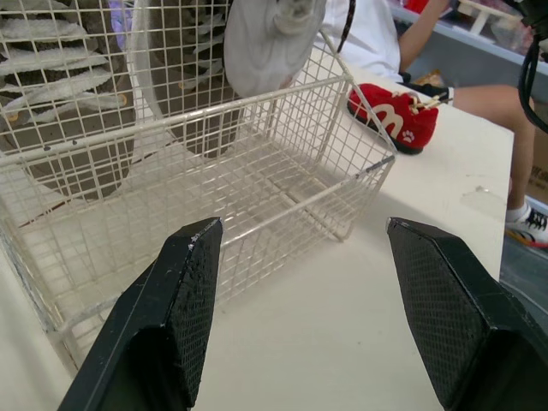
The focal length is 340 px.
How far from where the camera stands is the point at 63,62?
19.3 cm

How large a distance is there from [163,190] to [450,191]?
365 millimetres

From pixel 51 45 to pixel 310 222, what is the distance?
255 mm

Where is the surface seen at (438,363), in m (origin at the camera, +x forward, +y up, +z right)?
(0.072, -0.034, 0.035)

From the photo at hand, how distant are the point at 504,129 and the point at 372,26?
1.717ft

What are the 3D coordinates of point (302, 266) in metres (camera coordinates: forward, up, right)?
(0.309, -0.056, 0.024)

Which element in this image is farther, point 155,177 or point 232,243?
point 155,177

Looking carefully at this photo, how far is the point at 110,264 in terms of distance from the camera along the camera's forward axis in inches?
10.77

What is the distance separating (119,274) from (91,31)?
176mm

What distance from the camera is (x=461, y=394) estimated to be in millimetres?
65

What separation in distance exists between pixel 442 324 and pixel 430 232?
2.2 cm

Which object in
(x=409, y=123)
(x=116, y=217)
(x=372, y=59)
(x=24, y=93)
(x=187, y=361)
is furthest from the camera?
(x=372, y=59)

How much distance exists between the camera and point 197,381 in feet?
0.24

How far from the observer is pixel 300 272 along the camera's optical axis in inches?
11.98

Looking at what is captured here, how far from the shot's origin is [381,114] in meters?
0.50

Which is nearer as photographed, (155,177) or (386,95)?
(155,177)

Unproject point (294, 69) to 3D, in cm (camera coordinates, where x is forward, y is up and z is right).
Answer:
(24.8, 10.1, 1.3)

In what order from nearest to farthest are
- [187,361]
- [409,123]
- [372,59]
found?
[187,361], [409,123], [372,59]

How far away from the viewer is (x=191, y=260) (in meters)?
0.07

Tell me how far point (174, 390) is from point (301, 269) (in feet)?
0.81

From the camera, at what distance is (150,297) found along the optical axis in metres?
0.06

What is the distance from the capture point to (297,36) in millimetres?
227

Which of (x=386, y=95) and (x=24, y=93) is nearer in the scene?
(x=24, y=93)
